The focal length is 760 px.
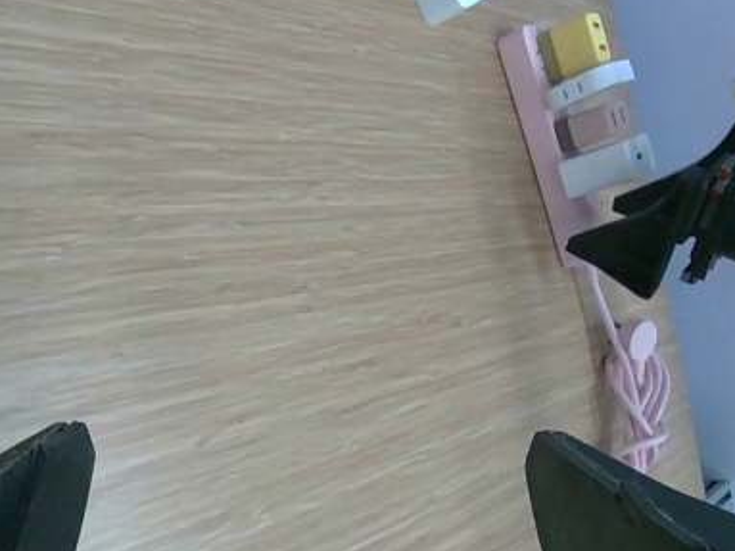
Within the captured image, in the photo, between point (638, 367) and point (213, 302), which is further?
point (638, 367)

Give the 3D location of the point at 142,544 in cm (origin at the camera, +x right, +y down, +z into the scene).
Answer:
(-10.3, 12.3, 33.0)

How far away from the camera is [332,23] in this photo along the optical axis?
1.630ft

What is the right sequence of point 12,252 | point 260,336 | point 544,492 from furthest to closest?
point 260,336 > point 12,252 > point 544,492

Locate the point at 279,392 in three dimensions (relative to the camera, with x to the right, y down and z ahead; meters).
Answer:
(-0.048, 0.064, 0.406)

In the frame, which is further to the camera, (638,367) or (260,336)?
(638,367)

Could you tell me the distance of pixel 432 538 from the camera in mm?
475

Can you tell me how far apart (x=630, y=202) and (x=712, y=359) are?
349mm

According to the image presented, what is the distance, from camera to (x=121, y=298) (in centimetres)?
34.7

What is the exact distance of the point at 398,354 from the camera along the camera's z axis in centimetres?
48.5

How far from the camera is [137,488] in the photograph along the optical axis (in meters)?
0.333

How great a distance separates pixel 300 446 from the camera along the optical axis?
410 millimetres

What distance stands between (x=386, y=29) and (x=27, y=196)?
300 millimetres

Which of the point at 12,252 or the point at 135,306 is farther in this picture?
the point at 135,306

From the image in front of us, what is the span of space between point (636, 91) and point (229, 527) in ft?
2.331

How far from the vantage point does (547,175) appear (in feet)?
2.125

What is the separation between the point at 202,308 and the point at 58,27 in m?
0.147

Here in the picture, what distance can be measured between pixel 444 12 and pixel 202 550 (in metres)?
0.410

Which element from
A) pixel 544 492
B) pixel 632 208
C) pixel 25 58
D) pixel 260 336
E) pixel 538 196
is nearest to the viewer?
pixel 544 492

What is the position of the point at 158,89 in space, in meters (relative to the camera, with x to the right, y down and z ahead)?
(-0.107, -0.094, 0.387)

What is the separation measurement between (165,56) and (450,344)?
0.862ft

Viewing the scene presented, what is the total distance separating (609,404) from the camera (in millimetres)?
683

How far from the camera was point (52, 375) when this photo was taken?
12.42 inches
